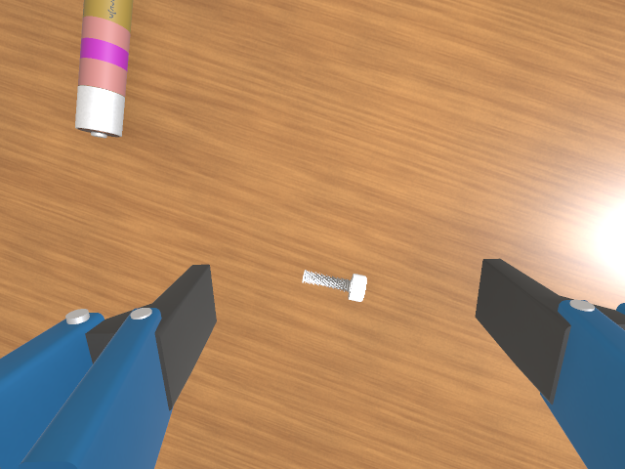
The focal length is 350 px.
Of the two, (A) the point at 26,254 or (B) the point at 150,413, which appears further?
(A) the point at 26,254

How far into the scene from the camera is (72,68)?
0.426 feet

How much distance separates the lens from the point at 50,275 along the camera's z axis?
0.453ft

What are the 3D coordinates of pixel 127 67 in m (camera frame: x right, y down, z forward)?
(-0.066, -0.060, 0.124)

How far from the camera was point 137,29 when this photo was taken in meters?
0.126

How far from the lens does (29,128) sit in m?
0.133

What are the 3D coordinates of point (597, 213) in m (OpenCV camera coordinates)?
(0.098, -0.007, 0.119)

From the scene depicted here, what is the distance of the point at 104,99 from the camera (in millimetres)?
117

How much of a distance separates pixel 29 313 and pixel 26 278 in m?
0.014

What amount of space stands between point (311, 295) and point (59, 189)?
0.106 metres

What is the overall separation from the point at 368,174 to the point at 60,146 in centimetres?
11.8

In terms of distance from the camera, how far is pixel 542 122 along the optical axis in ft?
0.388

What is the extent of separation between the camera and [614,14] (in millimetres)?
113

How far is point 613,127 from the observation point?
4.59 inches

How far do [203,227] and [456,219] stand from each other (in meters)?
0.093

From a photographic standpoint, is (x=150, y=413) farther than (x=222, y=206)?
No

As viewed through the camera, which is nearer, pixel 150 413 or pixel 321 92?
pixel 150 413
